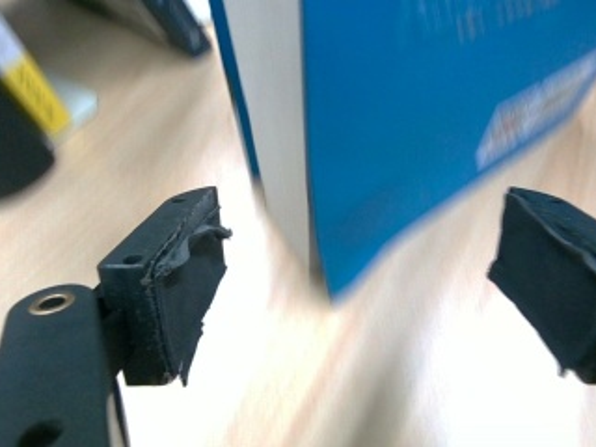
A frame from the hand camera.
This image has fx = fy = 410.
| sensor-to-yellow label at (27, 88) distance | 192 millimeters |
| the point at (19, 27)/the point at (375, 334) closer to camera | the point at (375, 334) |
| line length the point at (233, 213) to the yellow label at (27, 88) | 109 millimeters |
